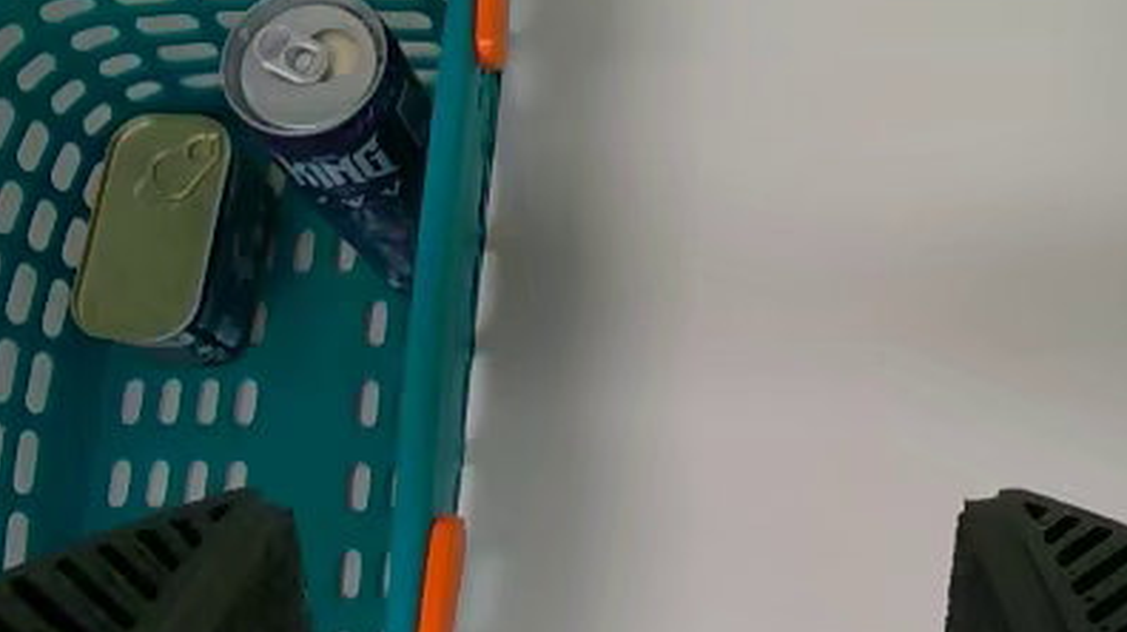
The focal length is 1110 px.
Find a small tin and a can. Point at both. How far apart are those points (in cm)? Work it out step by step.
Small tin: pixel (180, 223), depth ≈ 45.7 cm
Can: pixel (320, 81), depth ≈ 35.2 cm
Gap across the image ≈ 9.8 cm
Depth gap = 45.7 - 35.2 = 10.5 cm
Total distance = √(gap across the image² + depth gap²) = √(9.8² + 10.5²) = 14.4 cm
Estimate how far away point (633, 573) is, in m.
0.325
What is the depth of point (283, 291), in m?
0.502
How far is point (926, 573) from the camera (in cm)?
32.0
